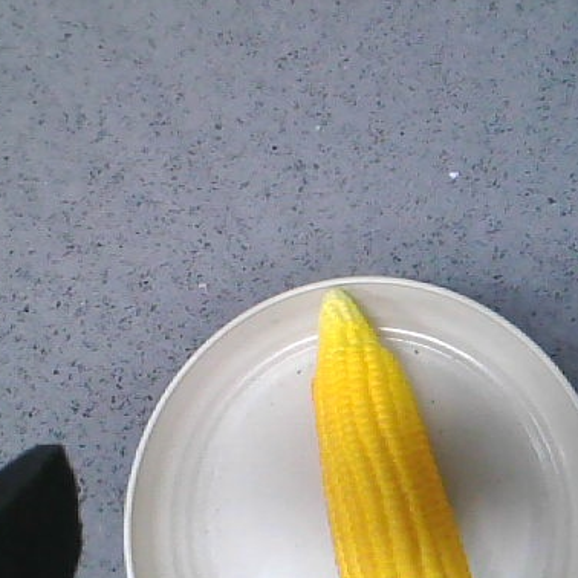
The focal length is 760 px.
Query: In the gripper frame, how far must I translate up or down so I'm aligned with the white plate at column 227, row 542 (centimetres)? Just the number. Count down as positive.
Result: 14.4
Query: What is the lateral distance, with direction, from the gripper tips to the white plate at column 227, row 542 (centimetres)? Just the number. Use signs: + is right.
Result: -5.0
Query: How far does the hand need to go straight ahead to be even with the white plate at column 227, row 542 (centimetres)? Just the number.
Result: 16.3
